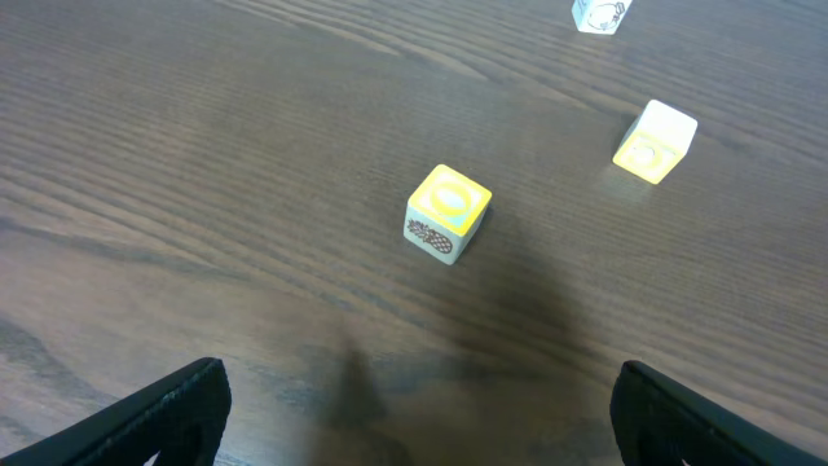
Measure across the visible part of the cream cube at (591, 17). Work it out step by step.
True size ≈ 3.5 cm
Edge pixels: (573, 17), (622, 17)
Apparent size = 622 - 573 = 49 px
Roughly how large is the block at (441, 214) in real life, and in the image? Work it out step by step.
True size ≈ 4.0 cm
Edge pixels: (420, 247), (467, 177)
Apparent size = √((467 - 420)² + (247 - 177)²) = 84 px
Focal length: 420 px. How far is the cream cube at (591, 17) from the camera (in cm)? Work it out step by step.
Depth = focal length × true size / apparent size = 420 × 3.5 / 49 = 30.0 cm
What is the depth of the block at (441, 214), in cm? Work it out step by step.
Depth = focal length × true size / apparent size = 420 × 4.0 / 84 = 20.0 cm
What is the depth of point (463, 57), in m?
0.293
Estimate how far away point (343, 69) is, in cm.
27.3
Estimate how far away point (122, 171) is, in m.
0.216
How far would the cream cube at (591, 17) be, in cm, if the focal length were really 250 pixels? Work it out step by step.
Depth = focal length × true size / apparent size = 250 × 3.5 / 49 = 17.9 cm
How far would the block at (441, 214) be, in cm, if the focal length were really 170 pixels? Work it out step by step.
Depth = focal length × true size / apparent size = 170 × 4.0 / 84 = 8.1 cm
